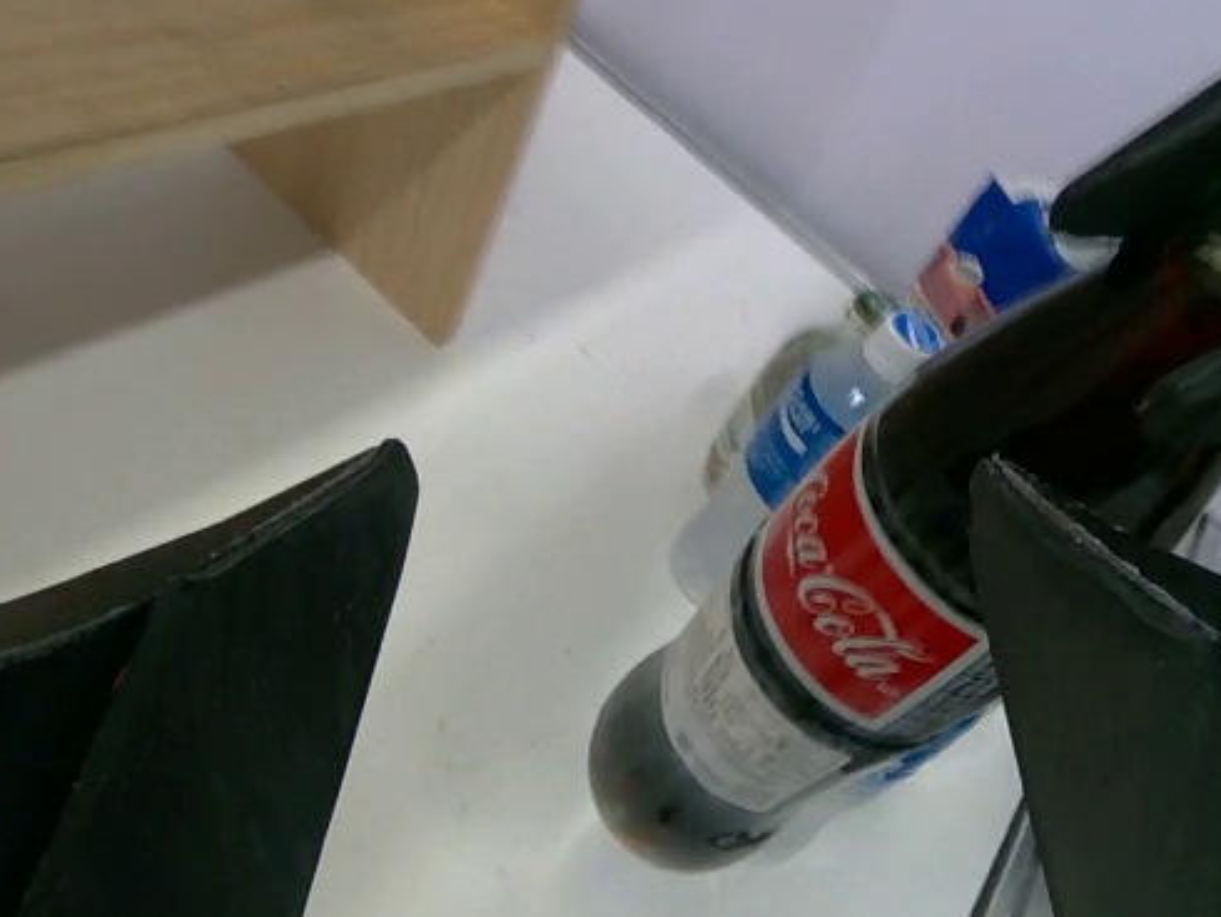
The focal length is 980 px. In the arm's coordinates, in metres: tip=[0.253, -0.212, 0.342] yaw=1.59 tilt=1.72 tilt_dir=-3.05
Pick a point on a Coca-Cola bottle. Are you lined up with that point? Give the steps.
Coca-Cola bottle: at (838, 654)
Where the gripper would land, going straight down: below the picture
Gap right in the picture ≈ 0.046 m
Gap up in the picture ≈ 0.003 m
Picture right, in the arm's axes = (cos(yaw), sin(yaw)) = (cos(1.59), sin(1.59)) = (-0.019, 1.000)
Picture up, in the arm's axes = (-sin(yaw), cos(yaw)) = (-1.000, -0.019)
Move = gap right * picture right + gap up * picture up = 0.046 * (-0.019, 1.000) + 0.003 * (-1.000, -0.019) = (-0.004, 0.046) m
New position = tip + move = (0.253, -0.212) + (-0.004, 0.046) = (0.249, -0.166) m
Distance to move = sqrt((-0.004)^2 + 0.046^2) = 0.046 m
Lined up (within 0.02 m)? 0.046 >= 0.02, so no
